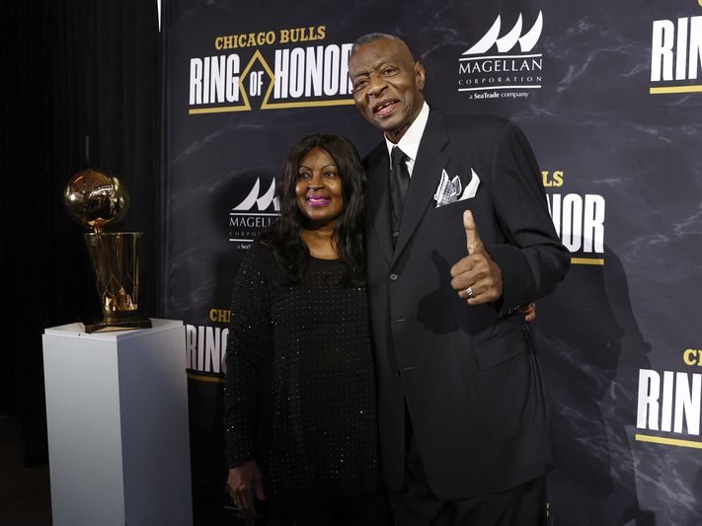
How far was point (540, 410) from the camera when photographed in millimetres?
1560

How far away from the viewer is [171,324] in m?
2.41

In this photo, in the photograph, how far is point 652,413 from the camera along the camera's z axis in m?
2.32

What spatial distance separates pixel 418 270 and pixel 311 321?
311mm

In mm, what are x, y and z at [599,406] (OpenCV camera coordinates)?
(931, 536, 2392)

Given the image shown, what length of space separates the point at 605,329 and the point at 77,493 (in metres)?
1.97

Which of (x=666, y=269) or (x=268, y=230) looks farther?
(x=666, y=269)

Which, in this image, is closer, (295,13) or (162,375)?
(162,375)

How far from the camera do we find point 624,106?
2.32 metres

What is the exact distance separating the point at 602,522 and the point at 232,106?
2317 mm

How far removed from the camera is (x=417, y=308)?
1536 mm

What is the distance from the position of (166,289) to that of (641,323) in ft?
6.87

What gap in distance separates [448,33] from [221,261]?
4.64ft

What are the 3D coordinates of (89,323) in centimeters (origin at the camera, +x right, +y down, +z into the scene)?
(-92, 21, 225)

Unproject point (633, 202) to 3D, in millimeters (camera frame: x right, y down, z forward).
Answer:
(1025, -219, 2319)

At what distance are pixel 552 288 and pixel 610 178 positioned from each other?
1.09m

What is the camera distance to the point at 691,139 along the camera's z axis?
7.37 feet

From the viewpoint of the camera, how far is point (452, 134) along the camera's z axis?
5.18ft

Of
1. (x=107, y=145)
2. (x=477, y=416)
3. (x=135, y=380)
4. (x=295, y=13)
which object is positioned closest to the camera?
(x=477, y=416)

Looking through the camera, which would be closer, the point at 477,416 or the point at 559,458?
the point at 477,416

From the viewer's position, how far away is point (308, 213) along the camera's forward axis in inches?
65.6

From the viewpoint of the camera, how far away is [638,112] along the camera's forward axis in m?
2.30

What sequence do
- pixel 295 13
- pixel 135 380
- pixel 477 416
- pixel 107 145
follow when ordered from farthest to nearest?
pixel 107 145 → pixel 295 13 → pixel 135 380 → pixel 477 416
